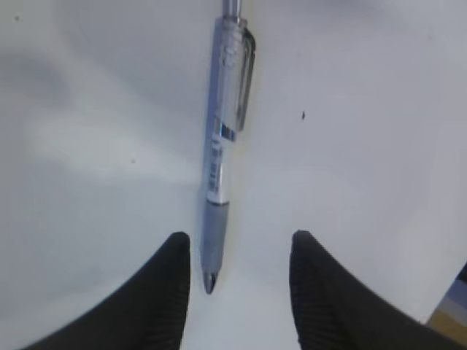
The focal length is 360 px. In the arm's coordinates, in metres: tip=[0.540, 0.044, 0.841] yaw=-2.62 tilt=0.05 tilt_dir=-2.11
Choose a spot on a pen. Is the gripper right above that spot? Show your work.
Pen: at (220, 153)
Where the gripper would land: (234, 185)
Error right in the image ≈ -0.007 m
Error up in the image ≈ 0.018 m
Image right, in the arm's axes = (cos(yaw), sin(yaw)) = (cos(-2.62), sin(-2.62)) = (-0.867, -0.498)
Image up, in the arm's axes = (-sin(yaw), cos(yaw)) = (0.498, -0.867)
Move = error right × image right + error up × image up = -0.007 × (-0.867, -0.498) + 0.018 × (0.498, -0.867) = (0.015, -0.012) m
New position = tip + move = (0.540, 0.044) + (0.015, -0.012) = (0.555, 0.032) m
Distance to move = √(0.015² + (-0.012)²) = 0.019 m
Lined up (within 0.02 m)? 0.019 < 0.02, so yes
